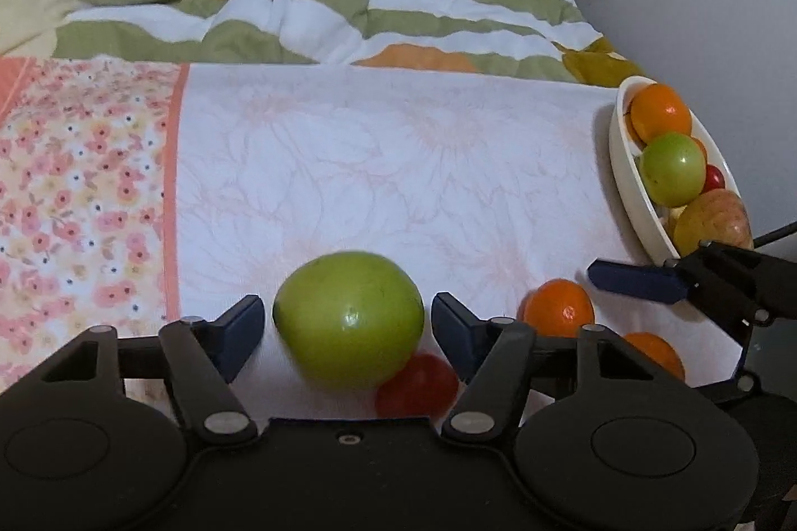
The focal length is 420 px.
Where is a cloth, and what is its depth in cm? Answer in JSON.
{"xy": [406, 165], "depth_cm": 20.9}
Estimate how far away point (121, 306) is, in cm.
14.7
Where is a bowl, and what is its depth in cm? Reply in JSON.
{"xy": [622, 170], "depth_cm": 22.8}
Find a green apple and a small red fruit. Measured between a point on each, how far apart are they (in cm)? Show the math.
Green apple: pixel (347, 319), depth ≈ 12.1 cm
Small red fruit: pixel (418, 385), depth ≈ 14.3 cm
Gap in the image plane ≈ 4.1 cm
Depth gap = 14.3 - 12.1 = 2.2 cm
Total distance = √(gap in the image plane² + depth gap²) = √(4.1² + 2.2²) = 4.7 cm
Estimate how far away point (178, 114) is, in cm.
19.0
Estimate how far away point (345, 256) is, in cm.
13.5
